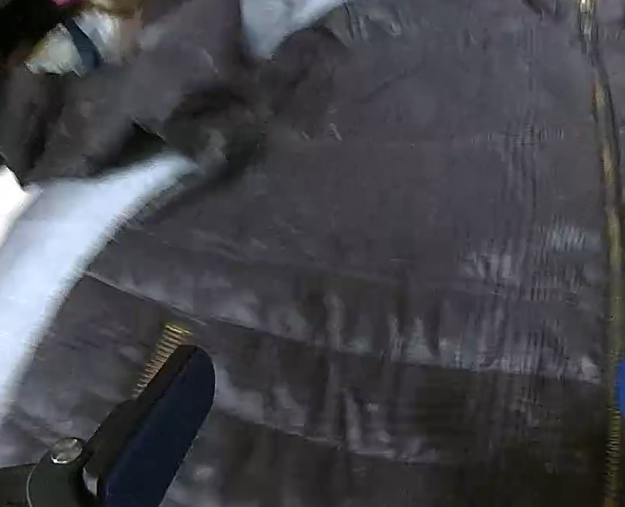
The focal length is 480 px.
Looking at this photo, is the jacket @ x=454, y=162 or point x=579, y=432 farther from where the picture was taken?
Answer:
the jacket @ x=454, y=162
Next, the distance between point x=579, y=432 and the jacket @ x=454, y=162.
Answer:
~15.3 cm
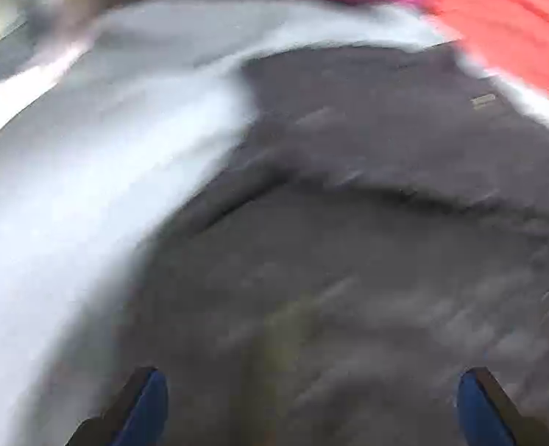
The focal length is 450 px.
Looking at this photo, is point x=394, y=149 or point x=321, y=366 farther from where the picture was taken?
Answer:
point x=394, y=149
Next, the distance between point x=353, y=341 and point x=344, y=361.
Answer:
~1.3 cm
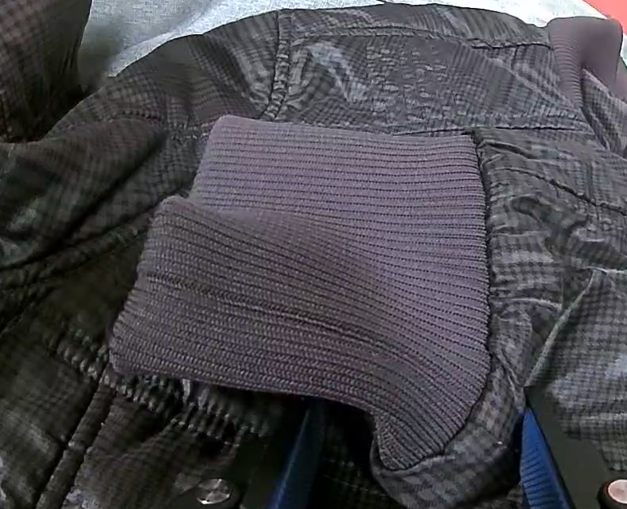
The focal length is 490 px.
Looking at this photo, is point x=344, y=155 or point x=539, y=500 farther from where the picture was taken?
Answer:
point x=344, y=155
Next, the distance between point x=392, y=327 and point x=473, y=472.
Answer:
~4.1 cm
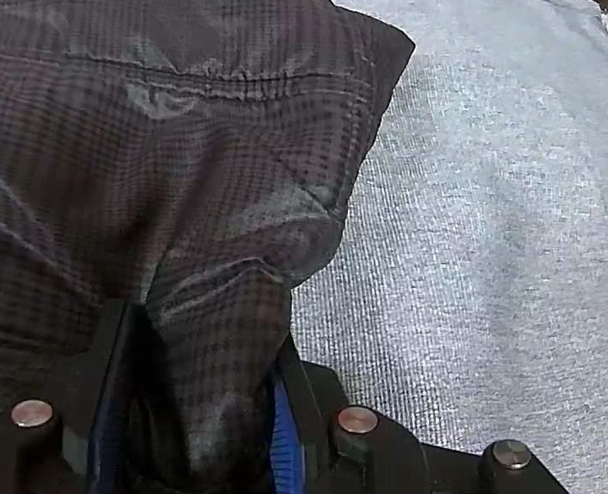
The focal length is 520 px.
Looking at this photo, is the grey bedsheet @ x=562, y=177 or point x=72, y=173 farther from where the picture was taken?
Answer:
the grey bedsheet @ x=562, y=177
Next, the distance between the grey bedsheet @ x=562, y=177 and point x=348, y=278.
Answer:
~12.4 cm
